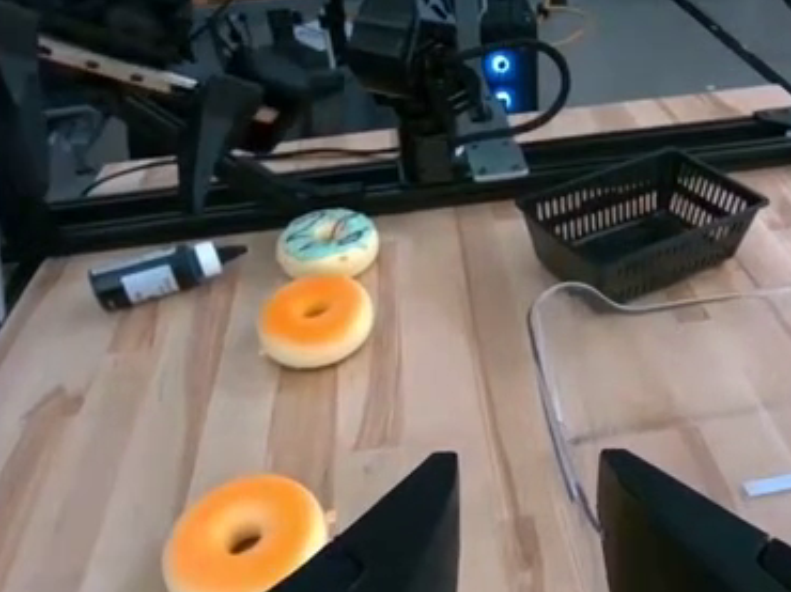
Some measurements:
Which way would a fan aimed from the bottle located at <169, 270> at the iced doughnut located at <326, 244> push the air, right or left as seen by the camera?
right
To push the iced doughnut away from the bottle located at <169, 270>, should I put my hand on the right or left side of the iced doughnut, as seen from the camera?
left
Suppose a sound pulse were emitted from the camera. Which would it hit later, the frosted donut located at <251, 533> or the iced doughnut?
the iced doughnut
